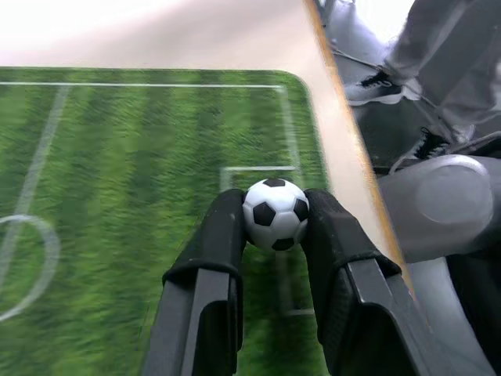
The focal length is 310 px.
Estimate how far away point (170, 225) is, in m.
0.12
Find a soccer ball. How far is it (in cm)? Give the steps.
Pixel: (275, 204)
Edges: (275, 178), (275, 250)
Span in pixels = 250 - 178 = 72 px
Actual span: about 2.1 cm
Depth = focal length * actual span / span in pixels = 310 * 2.1 / 72 = 9.0 cm
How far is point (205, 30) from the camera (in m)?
0.18
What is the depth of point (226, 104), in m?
0.15
